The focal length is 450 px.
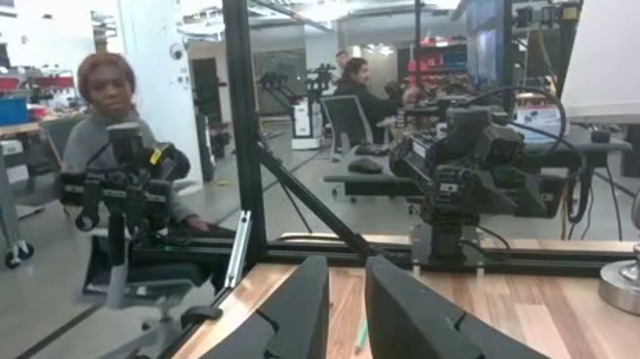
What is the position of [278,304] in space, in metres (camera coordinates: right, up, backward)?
(-0.007, -0.022, -0.077)

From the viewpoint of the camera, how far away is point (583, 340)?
1.898 ft

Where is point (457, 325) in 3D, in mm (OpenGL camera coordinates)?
(22, -23, -71)

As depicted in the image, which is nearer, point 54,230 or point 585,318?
point 585,318

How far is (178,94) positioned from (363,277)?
170.90 inches

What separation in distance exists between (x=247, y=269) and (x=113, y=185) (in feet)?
1.03

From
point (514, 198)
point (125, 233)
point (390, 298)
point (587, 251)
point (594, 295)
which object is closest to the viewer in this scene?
point (390, 298)

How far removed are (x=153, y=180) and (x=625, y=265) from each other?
85.6 cm

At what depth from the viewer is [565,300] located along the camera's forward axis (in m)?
0.68

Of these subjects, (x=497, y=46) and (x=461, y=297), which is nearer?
(x=461, y=297)

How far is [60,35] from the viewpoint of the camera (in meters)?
4.62

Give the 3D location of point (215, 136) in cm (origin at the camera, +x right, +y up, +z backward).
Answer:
(-125.8, 51.3, -540.7)

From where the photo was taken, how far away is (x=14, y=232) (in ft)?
10.30

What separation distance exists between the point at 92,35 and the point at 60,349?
376.8 cm

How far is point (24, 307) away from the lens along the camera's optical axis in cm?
256.6

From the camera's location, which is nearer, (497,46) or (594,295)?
(594,295)

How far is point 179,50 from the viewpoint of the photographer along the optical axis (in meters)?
4.67

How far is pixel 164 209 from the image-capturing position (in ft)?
3.07

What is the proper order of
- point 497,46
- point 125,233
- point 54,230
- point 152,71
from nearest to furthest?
point 125,233 → point 497,46 → point 54,230 → point 152,71

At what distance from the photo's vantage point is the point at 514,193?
0.62 meters

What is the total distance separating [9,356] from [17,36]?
12.322 feet

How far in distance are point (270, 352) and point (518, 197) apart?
616 mm

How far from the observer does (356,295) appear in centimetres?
72.7
